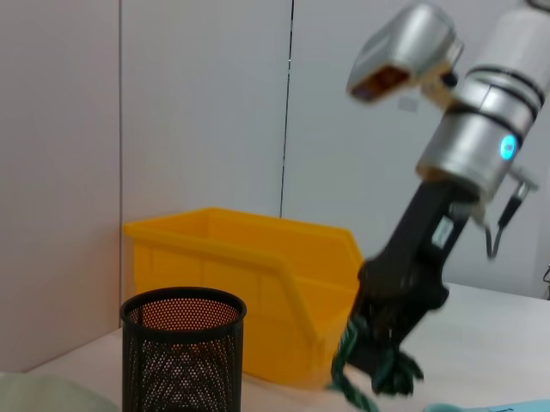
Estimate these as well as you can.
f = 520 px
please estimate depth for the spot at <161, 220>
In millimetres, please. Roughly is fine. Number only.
544
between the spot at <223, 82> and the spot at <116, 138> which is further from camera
spot at <223, 82>
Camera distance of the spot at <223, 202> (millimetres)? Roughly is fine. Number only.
724
